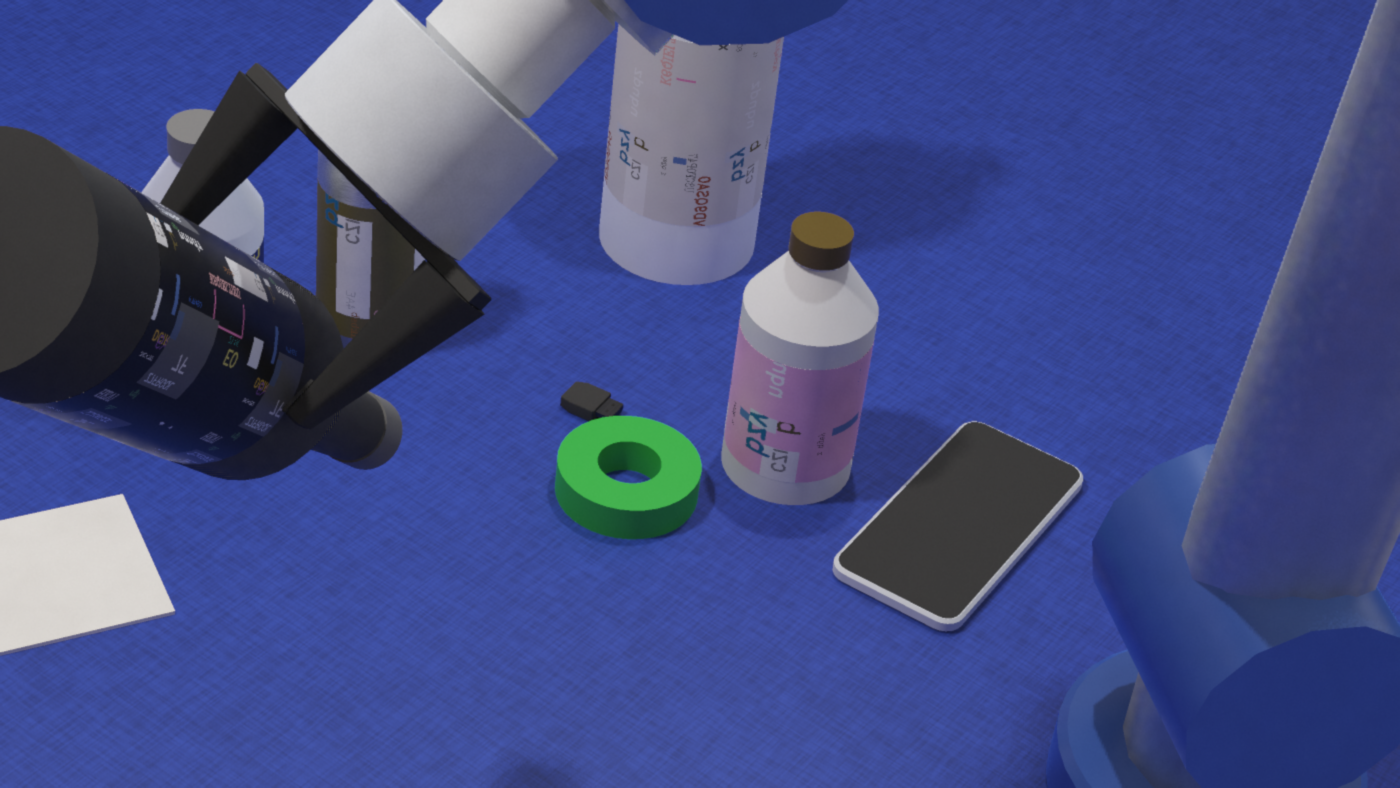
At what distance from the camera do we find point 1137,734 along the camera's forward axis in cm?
118.3

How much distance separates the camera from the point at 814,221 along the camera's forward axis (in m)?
1.294

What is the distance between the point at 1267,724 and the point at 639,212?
0.503 m

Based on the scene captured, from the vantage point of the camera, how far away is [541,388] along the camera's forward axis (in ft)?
4.616

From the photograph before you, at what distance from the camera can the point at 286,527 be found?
130.5cm

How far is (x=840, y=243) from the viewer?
1.282 m

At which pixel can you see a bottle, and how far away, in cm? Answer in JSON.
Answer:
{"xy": [800, 368], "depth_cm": 130.0}

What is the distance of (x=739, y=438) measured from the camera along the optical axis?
53.00 inches

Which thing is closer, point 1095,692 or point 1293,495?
point 1293,495

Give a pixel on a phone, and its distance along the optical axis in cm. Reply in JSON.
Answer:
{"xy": [958, 526], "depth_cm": 134.3}

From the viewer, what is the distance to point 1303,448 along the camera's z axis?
105.2 cm

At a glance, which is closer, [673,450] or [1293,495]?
[1293,495]

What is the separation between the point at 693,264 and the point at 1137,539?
0.403 m

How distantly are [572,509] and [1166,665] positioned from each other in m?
0.334

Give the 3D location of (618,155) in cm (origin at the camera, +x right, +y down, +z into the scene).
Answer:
(-4.4, -12.9, 146.1)

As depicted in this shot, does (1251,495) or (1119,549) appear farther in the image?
(1119,549)

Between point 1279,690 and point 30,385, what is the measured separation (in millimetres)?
540

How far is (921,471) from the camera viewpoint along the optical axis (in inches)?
54.05

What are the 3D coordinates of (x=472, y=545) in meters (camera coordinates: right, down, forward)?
(-0.110, 0.073, 1.309)
